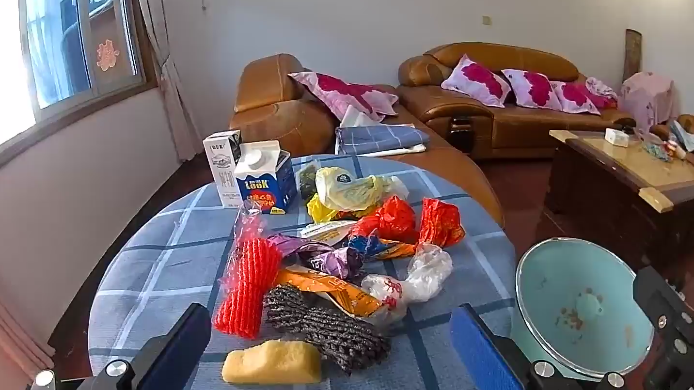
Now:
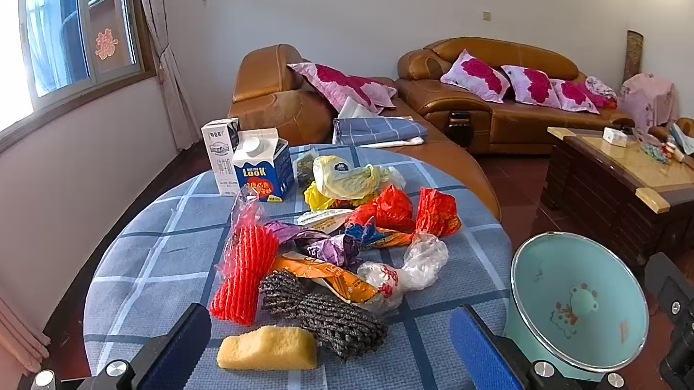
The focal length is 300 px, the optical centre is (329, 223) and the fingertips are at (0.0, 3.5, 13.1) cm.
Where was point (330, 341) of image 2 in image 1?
[334, 356]
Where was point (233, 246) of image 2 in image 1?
[237, 260]
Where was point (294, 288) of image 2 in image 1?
[298, 302]
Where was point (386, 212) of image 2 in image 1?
[389, 223]
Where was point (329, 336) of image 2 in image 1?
[333, 351]
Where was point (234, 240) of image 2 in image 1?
[237, 253]
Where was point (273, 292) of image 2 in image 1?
[277, 306]
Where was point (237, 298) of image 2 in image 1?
[241, 312]
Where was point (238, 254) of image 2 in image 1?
[241, 268]
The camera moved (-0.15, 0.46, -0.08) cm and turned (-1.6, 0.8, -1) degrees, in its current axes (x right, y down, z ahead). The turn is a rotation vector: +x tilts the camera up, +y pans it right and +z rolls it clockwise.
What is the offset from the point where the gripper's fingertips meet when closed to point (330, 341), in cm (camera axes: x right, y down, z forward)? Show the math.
Match in image 1: (334, 356)
Lens distortion: small
Without the rotation = (334, 356) rotated by (1.6, -0.8, 1) degrees = (328, 346)
Shift in y = 346 - 341 = 5 px, too small to triangulate
Depth by eye ≈ 21.2 cm
Right of the camera ≈ 0.1 cm
Down from the camera ≈ 8.8 cm
From the fingertips = (right, down, depth) - fingertips = (0.1, 8.8, 21.2) - (0.0, 3.5, 13.1) = (0.1, 5.3, 8.1) cm
Between the fingers? no
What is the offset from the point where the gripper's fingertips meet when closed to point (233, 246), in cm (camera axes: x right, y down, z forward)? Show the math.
Match in image 1: (237, 260)
Lens distortion: small
Without the rotation = (237, 260) rotated by (1.6, -0.8, 1) degrees = (232, 250)
Shift in y = 250 - 246 = 4 px, too small to triangulate
Depth by eye ≈ 32.8 cm
Right of the camera ≈ -10.9 cm
Down from the camera ≈ 2.6 cm
From the fingertips = (right, down, depth) - fingertips = (-10.9, 2.6, 32.8) - (0.0, 3.5, 13.1) = (-10.9, -0.9, 19.7) cm
Between the fingers? no
